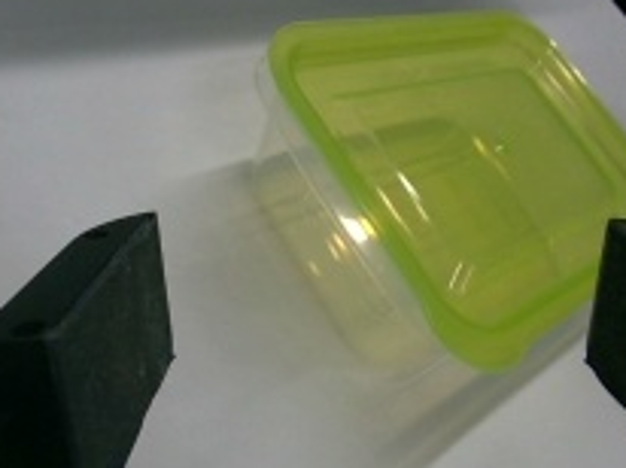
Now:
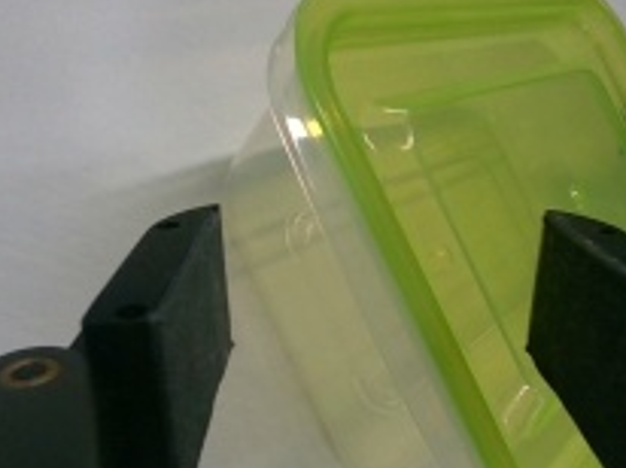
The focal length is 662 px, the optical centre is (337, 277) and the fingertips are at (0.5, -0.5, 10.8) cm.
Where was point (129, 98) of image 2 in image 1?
[183, 126]
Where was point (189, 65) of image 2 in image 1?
[223, 103]
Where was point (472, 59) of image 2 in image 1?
[419, 70]
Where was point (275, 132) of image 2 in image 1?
[277, 135]
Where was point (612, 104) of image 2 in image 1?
[546, 94]
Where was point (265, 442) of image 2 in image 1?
[291, 335]
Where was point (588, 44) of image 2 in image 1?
[519, 53]
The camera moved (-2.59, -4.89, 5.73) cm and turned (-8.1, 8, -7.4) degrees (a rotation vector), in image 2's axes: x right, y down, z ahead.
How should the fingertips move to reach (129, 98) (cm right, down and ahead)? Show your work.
Match in image 1: (183, 126)
Lens distortion: small
Without the rotation = (183, 126) rotated by (8.1, -8, 7.4) degrees = (101, -12)
Parallax in y = -12 - 98 = -110 px
Pixels from centre = -12 - 277 = -289 px
Depth = (focal length * move down - pixels from centre * move ahead) / parallax = (662 * (-4.89) - (-289) * 5.73) / (-110) = (-3237.18 - (-1655.97)) / (-110) = -1581.21 / (-110) = 14.4 cm
Right of the camera = (x - centre x) * depth / focal length = (129 - 337) * 14.4 / 662 = -4.5 cm
Down from the camera = (y - centre y) * depth / focal length = (98 - 277) * 14.4 / 662 = -3.9 cm
From the fingertips = (right, down, depth) - fingertips = (-4.5, -3.9, 14.4) - (0.5, -0.5, 10.8) = (-5.0, -3.4, 3.6) cm
Would closing now pinch that exact spot? no
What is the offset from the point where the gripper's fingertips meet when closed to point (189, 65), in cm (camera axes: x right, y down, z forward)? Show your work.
Match in image 1: (223, 103)
Lens distortion: small
Without the rotation = (223, 103) rotated by (8.1, -8, 7.4) degrees = (148, -30)
Parallax in y = -30 - 65 = -95 px
Pixels from centre = -30 - 277 = -307 px
Depth = (focal length * move down - pixels from centre * move ahead) / parallax = (662 * (-4.89) - (-307) * 5.73) / (-95) = (-3237.18 - (-1759.11)) / (-95) = -1478.07 / (-95) = 15.6 cm
Right of the camera = (x - centre x) * depth / focal length = (189 - 337) * 15.6 / 662 = -3.5 cm
Down from the camera = (y - centre y) * depth / focal length = (65 - 277) * 15.6 / 662 = -5.0 cm
From the fingertips = (right, down, depth) - fingertips = (-3.5, -5.0, 15.6) - (0.5, -0.5, 10.8) = (-4.0, -4.5, 4.8) cm
Would closing now pinch that exact spot? no
